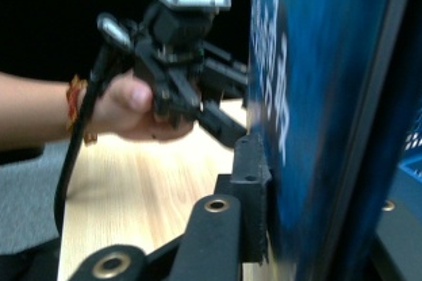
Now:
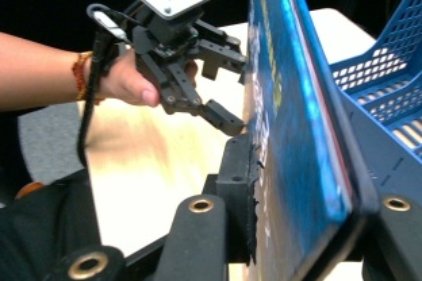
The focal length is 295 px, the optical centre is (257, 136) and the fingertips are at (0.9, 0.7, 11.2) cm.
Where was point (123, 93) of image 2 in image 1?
[114, 110]
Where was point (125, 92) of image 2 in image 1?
[116, 107]
